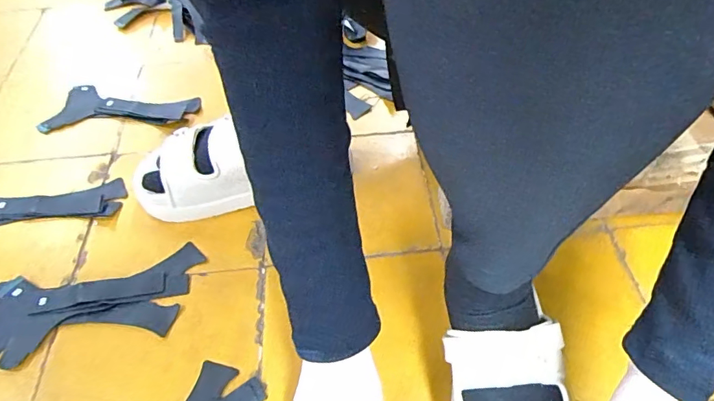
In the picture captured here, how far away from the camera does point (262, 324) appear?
477 mm

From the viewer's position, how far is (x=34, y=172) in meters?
0.63

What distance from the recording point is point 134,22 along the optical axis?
2.758 ft

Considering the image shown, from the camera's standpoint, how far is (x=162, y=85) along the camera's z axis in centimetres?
75.0

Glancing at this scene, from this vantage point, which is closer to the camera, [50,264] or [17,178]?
[50,264]

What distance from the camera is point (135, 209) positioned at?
0.58 metres

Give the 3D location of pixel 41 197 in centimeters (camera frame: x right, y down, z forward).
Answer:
(-37.0, -0.1, 58.7)

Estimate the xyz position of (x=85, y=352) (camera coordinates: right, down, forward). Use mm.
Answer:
(-259, 148, 465)

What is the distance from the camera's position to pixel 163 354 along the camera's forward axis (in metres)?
0.46

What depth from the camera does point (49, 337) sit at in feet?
1.56

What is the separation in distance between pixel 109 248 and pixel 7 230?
117mm

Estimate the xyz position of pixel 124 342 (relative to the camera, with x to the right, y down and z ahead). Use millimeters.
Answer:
(-224, 139, 468)

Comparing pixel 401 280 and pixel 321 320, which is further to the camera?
pixel 401 280

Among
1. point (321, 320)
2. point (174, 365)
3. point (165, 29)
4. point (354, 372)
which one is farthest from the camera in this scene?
point (165, 29)

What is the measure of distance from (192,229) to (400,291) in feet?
0.83

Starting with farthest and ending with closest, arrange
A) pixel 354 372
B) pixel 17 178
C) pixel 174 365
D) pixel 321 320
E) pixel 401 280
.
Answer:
1. pixel 17 178
2. pixel 401 280
3. pixel 174 365
4. pixel 354 372
5. pixel 321 320

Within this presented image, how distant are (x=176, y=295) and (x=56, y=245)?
0.513 ft

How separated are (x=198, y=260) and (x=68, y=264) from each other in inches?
5.44

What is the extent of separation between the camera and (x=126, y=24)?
2.775 feet

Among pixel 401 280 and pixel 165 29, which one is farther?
pixel 165 29

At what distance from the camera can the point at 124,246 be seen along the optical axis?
1.802ft

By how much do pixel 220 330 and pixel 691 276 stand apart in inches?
16.11

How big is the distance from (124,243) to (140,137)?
0.17 m
